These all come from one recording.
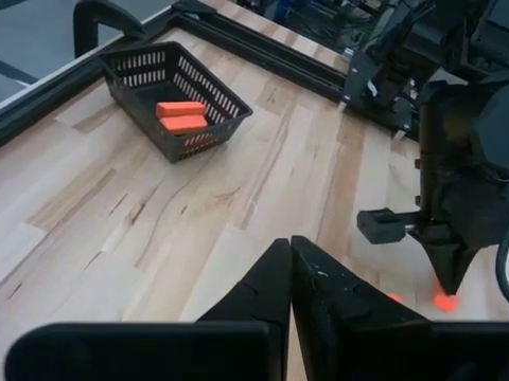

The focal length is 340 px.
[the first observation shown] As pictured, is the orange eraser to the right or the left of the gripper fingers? left
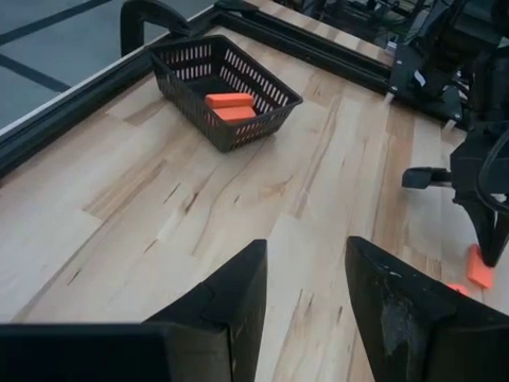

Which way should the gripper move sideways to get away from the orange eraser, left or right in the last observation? left
